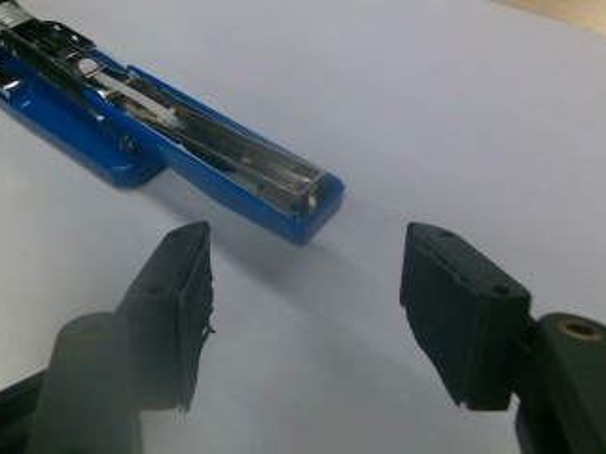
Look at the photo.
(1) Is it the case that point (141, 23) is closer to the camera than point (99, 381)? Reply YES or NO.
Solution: NO
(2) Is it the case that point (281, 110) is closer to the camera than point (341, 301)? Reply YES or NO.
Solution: NO
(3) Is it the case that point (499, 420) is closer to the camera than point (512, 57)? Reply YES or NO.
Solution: YES
